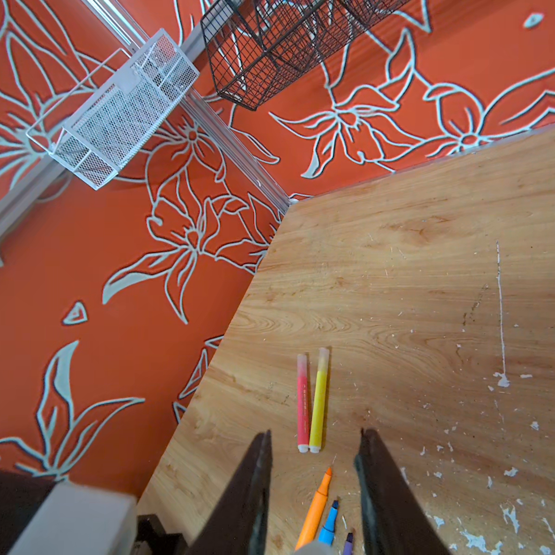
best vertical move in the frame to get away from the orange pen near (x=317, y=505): up
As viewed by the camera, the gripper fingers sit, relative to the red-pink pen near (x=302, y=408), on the right.
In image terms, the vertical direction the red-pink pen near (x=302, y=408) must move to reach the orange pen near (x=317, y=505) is down.
